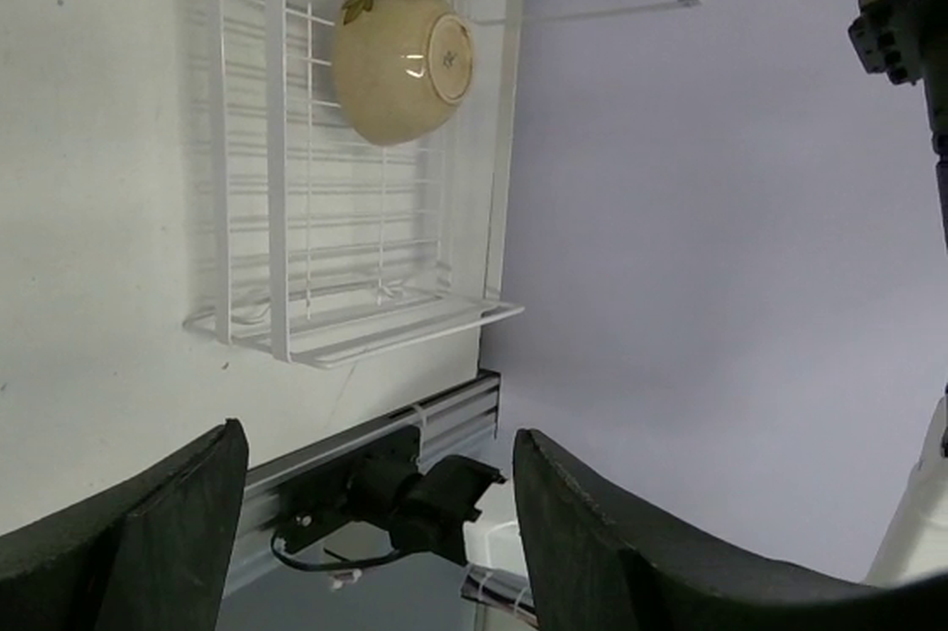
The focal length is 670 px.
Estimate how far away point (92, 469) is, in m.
0.426
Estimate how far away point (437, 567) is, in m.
0.844
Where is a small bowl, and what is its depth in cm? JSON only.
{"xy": [403, 49], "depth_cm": 44.4}
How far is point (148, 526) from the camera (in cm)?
9.5
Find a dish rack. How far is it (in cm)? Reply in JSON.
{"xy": [359, 249], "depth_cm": 59.8}
